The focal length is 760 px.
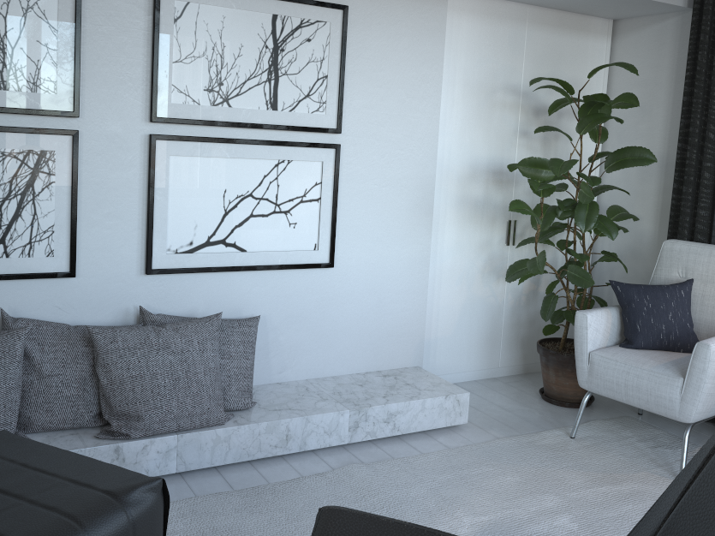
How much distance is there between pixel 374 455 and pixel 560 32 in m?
2.29

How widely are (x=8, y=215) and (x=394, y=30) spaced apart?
170 cm

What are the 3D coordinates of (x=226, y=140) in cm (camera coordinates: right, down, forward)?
(-50, -49, 289)

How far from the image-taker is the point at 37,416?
99.9 inches

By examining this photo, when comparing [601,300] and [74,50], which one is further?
[601,300]

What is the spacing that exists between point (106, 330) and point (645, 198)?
2689mm

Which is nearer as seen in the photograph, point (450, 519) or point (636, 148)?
point (450, 519)

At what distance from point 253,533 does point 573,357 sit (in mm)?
1799

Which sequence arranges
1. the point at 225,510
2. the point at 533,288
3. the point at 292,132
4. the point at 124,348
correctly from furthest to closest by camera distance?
the point at 533,288
the point at 292,132
the point at 124,348
the point at 225,510

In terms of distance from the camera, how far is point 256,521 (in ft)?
7.80

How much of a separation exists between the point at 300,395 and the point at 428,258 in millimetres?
884

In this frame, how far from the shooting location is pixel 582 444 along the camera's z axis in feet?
10.3

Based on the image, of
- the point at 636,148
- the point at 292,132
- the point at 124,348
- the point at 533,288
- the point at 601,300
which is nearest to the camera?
the point at 124,348

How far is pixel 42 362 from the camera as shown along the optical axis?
8.37 feet

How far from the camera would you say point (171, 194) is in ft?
9.27

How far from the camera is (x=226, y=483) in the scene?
2.63 metres

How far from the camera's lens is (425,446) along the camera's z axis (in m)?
3.04

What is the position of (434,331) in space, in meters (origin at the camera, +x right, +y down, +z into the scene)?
(0.37, 0.31, 3.71)

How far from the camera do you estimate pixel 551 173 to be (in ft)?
10.8

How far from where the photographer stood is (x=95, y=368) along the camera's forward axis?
2.63 m

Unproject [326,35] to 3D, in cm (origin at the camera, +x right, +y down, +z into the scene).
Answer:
(-12, -94, 302)

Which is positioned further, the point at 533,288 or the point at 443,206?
the point at 533,288

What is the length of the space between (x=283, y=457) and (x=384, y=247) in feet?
3.33
